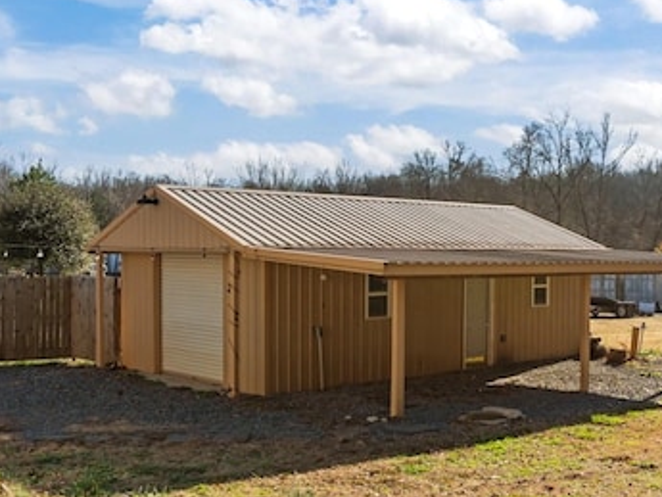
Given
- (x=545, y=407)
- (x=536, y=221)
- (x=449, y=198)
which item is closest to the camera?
(x=545, y=407)

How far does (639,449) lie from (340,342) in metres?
5.27

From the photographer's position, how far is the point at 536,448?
892cm

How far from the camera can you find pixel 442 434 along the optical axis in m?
9.63

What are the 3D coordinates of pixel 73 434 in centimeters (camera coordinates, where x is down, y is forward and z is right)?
(205, 987, -281)

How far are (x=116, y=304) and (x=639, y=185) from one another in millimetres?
48656

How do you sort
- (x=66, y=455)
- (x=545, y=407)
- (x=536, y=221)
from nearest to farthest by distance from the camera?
1. (x=66, y=455)
2. (x=545, y=407)
3. (x=536, y=221)

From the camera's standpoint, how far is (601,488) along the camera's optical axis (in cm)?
721

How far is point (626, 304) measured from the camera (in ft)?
103

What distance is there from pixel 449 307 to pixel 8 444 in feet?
24.7

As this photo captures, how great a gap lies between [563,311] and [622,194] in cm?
4174

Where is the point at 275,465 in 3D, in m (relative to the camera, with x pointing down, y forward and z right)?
(2.04, 8.26, -0.52)

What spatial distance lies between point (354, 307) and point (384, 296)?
2.18 ft

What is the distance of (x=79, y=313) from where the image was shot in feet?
54.4

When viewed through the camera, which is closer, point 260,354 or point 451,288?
point 260,354

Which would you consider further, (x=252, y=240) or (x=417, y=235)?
(x=417, y=235)

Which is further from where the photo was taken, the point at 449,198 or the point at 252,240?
the point at 449,198

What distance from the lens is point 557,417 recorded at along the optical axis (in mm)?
10679

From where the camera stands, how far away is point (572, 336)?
1709cm

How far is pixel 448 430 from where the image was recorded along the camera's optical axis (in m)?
9.83

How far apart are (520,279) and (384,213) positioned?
9.25 ft

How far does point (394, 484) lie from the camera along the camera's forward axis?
7481 mm

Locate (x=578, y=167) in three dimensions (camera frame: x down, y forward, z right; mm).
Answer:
(-4611, 48946, 14105)
